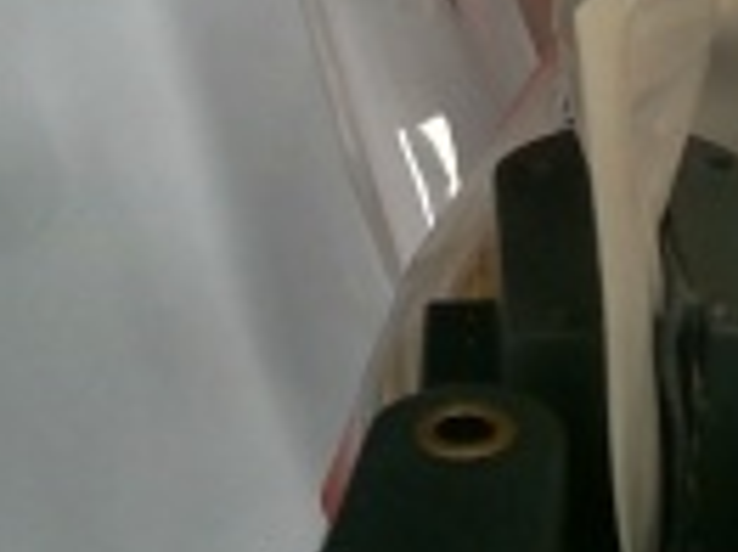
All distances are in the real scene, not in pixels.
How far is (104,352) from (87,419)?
1.5cm

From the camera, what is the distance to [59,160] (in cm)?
29.1

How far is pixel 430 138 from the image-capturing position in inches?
11.23

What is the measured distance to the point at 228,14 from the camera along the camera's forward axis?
1.003 feet

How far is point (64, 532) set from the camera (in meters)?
0.26

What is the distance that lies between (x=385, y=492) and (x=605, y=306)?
2.3 centimetres

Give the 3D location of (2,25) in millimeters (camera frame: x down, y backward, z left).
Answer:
(-62, -309, 89)

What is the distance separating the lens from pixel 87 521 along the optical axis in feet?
0.84

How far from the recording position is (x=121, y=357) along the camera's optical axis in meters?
0.27

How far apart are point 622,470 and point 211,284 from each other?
0.663 ft

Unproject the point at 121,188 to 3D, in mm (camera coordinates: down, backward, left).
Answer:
(-20, -286, 56)

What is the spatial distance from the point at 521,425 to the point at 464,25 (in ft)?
0.77

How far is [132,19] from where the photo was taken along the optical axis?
1.008 feet

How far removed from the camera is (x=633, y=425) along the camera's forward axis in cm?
8.2

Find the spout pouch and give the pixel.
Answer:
(667, 19)
